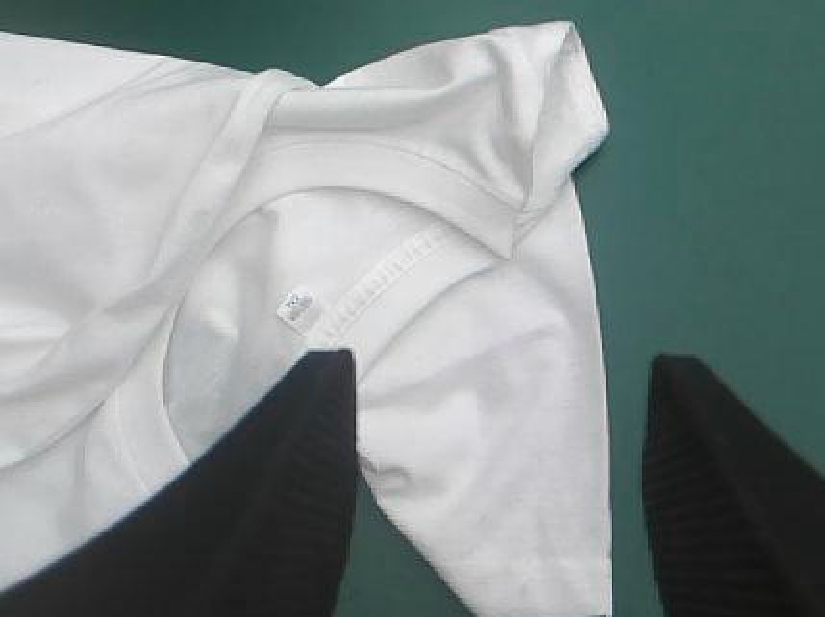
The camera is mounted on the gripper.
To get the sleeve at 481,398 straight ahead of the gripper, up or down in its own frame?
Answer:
down
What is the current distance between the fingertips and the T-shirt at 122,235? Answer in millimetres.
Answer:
325
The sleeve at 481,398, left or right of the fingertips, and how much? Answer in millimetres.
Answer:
left 5
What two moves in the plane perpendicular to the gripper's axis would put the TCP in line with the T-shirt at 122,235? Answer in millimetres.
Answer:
left 158; down 96
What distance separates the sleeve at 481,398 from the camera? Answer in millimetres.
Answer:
383
